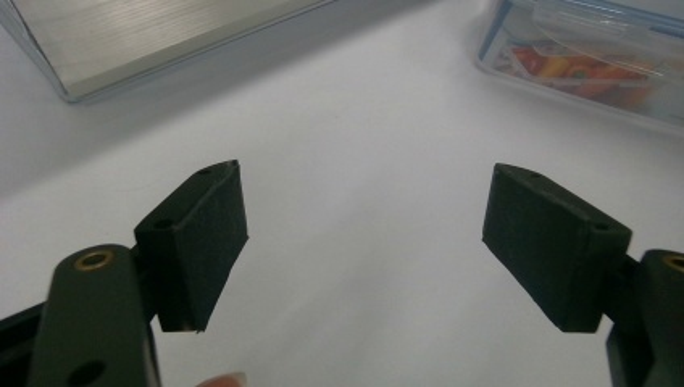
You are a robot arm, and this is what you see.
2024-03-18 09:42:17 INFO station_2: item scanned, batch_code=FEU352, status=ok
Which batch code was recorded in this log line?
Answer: FEU352
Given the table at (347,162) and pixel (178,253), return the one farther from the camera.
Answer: The table at (347,162).
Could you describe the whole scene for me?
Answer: Two dark gripper jaws reach in from the left and right sides over a white surface. At the upper left is a pale, clear-edged rectangular object with a streaky surface, and at the upper right is a clear container with blue edging and orange and red contents. A bit of a fingertip peeks in at the bottom.
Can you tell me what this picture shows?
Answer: It shows a dark two-jawed gripper over a plain white surface, with a clear plastic container holding orange and red items at the upper right.
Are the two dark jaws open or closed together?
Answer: Open, with a gap between them
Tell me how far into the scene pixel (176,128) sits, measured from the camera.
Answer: Approx. 21.1 centimeters.
